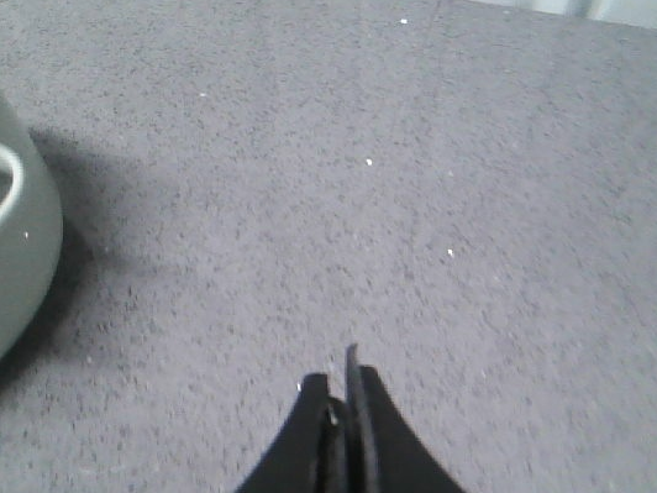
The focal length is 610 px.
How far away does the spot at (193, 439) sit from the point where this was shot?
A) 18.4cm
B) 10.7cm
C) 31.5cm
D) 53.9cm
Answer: C) 31.5cm
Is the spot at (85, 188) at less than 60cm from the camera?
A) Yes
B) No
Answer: A) Yes
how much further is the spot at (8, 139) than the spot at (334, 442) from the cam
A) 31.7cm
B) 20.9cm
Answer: B) 20.9cm
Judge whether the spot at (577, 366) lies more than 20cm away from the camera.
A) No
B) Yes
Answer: B) Yes
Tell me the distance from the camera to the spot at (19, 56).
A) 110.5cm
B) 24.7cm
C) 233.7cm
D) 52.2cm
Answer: D) 52.2cm
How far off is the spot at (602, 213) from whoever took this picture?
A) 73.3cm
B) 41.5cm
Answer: B) 41.5cm
